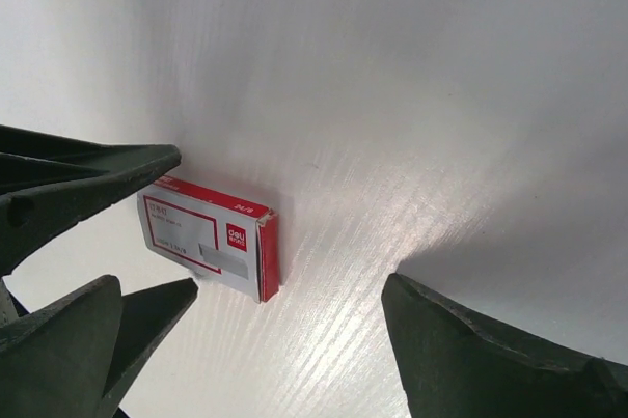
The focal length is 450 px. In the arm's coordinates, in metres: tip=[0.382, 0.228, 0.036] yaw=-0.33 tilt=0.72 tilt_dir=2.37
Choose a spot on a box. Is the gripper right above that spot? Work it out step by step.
Box: pixel (210, 229)
Going straight down, the gripper lands at: (300, 244)
Error right in the picture ≈ -0.038 m
Error up in the picture ≈ -0.004 m
Picture right, in the arm's axes = (cos(yaw), sin(yaw)) = (cos(-0.33), sin(-0.33)) = (0.946, -0.324)
Picture up, in the arm's axes = (-sin(yaw), cos(yaw)) = (0.324, 0.946)
Move = error right * picture right + error up * picture up = -0.038 * (0.946, -0.324) + (-0.004) * (0.324, 0.946) = (-0.037, 0.009) m
Target = tip + move = (0.382, 0.228) + (-0.037, 0.009) = (0.345, 0.237) m
Distance to move = sqrt((-0.037)^2 + 0.009^2) = 0.038 m
Lined up (within 0.02 m)? 0.038 >= 0.02, so no
